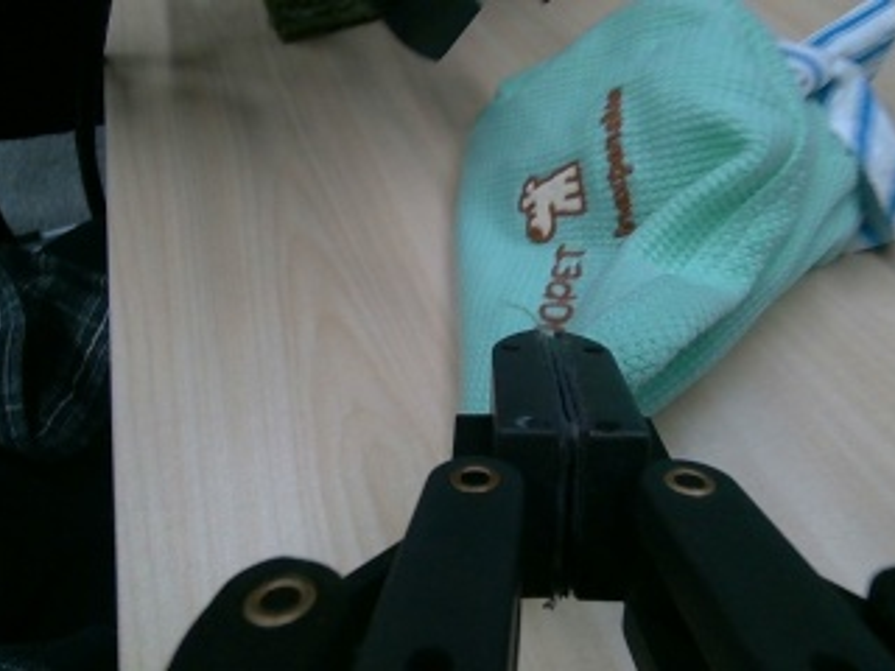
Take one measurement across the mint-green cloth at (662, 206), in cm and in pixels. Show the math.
Actual span ~ 12.5 cm
Opposite edges: (460, 206), (860, 206)
Span in pixels = 860 - 460 = 400 px
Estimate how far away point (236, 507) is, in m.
0.163
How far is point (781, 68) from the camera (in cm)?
16.1
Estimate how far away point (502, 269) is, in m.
0.184
